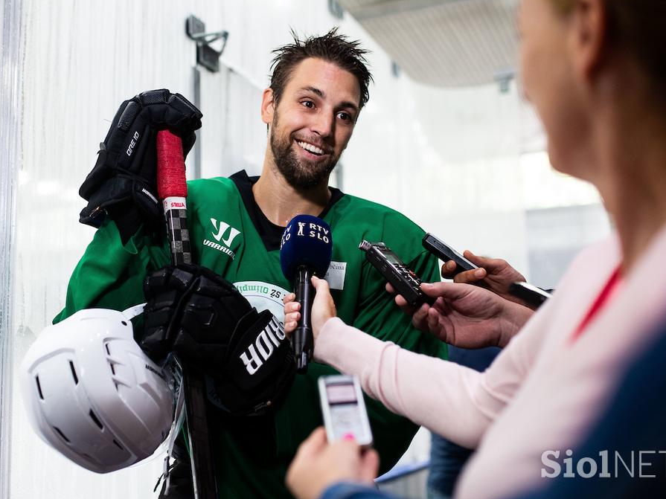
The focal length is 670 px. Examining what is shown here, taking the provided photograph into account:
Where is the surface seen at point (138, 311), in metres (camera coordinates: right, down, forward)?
(-0.42, 0.13, 1.45)

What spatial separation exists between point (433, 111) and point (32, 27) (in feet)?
16.7

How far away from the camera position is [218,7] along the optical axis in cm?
307

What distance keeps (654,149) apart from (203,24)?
2699 millimetres

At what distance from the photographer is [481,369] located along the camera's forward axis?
2.28 metres

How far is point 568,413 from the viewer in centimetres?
48

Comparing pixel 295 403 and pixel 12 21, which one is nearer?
pixel 295 403

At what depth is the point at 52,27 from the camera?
2099 millimetres

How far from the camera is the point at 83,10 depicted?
2.24m

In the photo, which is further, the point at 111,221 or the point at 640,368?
the point at 111,221

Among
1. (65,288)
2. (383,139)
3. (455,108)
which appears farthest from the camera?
(455,108)

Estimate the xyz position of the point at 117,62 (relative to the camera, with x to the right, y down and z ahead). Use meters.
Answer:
(-0.77, -0.67, 2.39)

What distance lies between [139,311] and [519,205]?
5.14 metres

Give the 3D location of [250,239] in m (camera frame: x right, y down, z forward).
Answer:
(-0.20, -0.02, 1.66)

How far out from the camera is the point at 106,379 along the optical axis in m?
1.25

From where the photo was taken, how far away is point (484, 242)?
614 centimetres

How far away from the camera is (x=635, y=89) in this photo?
0.51 m

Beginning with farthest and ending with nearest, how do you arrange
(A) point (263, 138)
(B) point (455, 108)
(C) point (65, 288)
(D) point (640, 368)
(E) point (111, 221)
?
(B) point (455, 108), (A) point (263, 138), (C) point (65, 288), (E) point (111, 221), (D) point (640, 368)

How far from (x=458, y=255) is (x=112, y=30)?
5.13ft

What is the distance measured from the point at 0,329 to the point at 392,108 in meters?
4.39

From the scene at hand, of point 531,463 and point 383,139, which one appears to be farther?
point 383,139

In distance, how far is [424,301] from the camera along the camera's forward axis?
1.40 m

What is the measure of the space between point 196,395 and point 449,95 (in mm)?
5926
